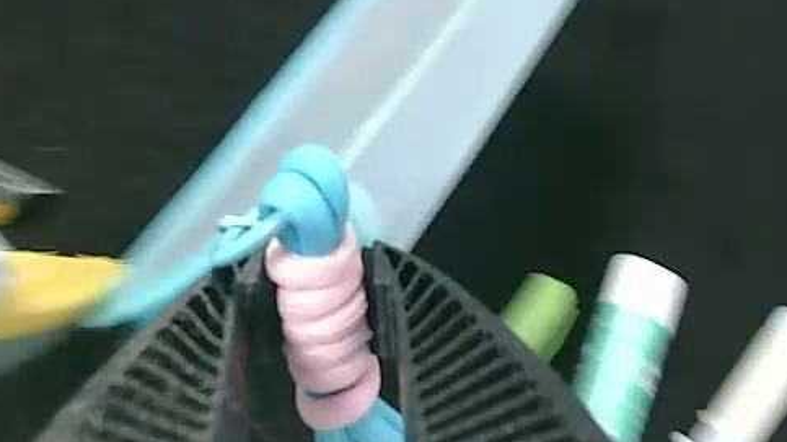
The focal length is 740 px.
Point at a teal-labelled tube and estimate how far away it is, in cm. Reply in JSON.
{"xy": [639, 302], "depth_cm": 29.3}
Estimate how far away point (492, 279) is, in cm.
29.1
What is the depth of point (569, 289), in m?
0.292
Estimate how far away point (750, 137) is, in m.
0.343
